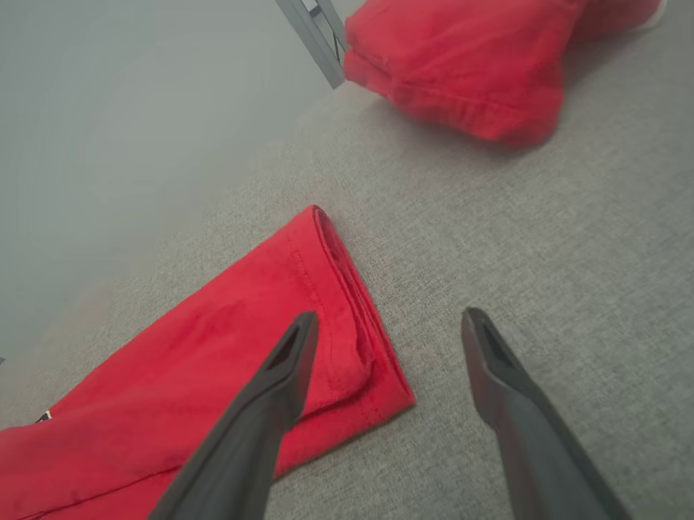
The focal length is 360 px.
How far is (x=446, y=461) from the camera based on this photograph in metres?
0.116

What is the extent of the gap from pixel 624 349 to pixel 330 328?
0.351 ft

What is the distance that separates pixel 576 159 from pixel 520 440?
0.133 metres

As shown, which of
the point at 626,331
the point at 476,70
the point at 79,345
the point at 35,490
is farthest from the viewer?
the point at 79,345

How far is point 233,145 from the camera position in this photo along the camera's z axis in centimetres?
66.9

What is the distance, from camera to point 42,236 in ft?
2.278

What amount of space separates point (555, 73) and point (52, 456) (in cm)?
31.4

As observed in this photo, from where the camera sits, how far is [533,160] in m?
0.160

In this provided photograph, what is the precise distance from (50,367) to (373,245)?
337 mm

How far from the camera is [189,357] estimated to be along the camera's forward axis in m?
0.201

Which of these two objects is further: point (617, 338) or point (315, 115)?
point (315, 115)

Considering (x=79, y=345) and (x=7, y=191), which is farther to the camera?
(x=7, y=191)

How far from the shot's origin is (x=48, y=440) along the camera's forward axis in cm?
19.5

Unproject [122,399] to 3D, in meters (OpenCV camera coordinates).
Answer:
(-0.109, 0.068, 0.183)

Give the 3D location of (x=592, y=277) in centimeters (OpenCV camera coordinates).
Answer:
(8.7, 0.6, 11.8)

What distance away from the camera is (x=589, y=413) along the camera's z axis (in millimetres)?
100

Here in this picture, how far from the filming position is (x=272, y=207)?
0.887ft

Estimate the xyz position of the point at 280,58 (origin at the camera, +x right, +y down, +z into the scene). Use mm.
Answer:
(-107, -331, 596)

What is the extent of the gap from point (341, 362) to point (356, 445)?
3.1 centimetres

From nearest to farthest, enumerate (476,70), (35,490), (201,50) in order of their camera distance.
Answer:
1. (476,70)
2. (35,490)
3. (201,50)

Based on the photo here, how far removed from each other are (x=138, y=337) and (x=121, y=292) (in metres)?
0.137

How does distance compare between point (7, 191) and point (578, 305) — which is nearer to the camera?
point (578, 305)

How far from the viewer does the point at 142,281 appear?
33.4cm
